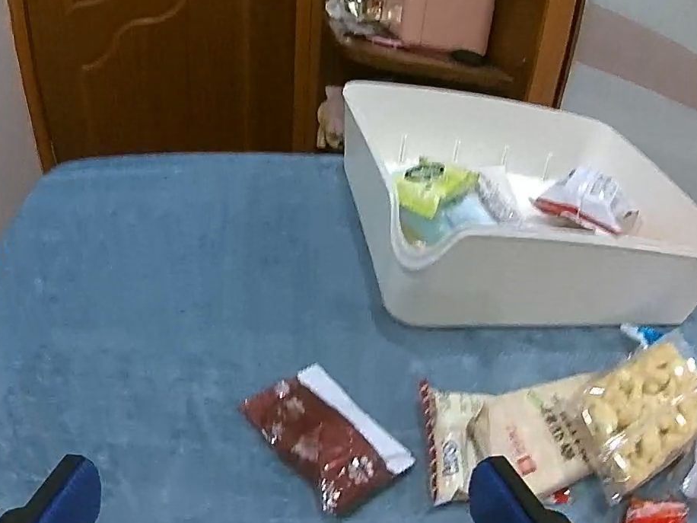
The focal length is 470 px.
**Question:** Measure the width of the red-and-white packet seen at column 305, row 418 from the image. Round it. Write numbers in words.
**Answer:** Five centimetres.

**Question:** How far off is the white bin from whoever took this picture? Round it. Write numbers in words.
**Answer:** Twenty-five centimetres.

